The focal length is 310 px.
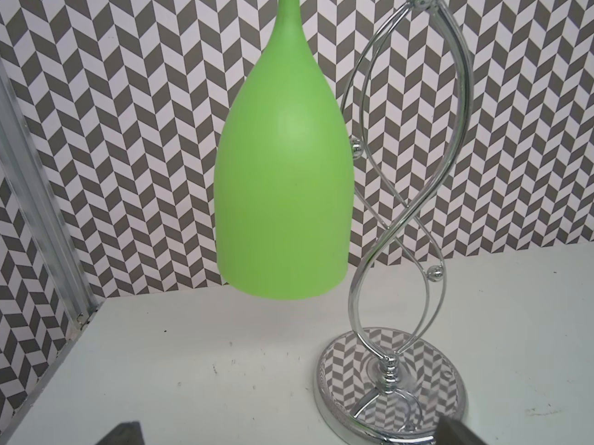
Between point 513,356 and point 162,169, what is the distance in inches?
19.53

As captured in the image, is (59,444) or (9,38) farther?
(9,38)

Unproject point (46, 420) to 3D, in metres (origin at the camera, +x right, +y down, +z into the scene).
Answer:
(-0.255, 0.189, 0.273)

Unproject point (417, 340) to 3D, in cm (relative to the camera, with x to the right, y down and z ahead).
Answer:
(13.1, 12.3, 34.7)

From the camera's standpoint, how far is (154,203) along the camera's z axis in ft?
1.515

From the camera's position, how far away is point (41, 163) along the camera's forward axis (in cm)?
41.2

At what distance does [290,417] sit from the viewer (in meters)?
0.285

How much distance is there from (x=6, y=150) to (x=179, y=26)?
0.271 m

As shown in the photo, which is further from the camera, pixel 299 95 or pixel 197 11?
pixel 197 11

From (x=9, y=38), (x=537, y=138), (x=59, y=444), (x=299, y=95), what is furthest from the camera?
(x=537, y=138)

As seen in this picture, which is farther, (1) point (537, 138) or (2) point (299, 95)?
(1) point (537, 138)

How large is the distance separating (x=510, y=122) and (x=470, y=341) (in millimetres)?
341

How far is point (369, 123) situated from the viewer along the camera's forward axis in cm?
48.8

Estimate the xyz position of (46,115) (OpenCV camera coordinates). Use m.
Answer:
(-0.341, -0.136, 0.395)

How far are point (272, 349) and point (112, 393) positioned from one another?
184 millimetres

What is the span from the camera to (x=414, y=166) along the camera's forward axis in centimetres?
52.7

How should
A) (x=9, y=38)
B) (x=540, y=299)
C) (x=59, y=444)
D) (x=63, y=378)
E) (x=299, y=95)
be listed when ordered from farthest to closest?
(x=540, y=299), (x=9, y=38), (x=63, y=378), (x=59, y=444), (x=299, y=95)

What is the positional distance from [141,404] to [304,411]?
0.558 feet

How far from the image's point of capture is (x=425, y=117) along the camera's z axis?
50.4cm

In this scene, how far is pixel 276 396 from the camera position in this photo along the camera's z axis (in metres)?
0.305

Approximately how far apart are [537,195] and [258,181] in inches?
24.48

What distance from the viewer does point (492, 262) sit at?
0.545 metres

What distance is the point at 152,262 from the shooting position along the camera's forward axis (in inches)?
19.35
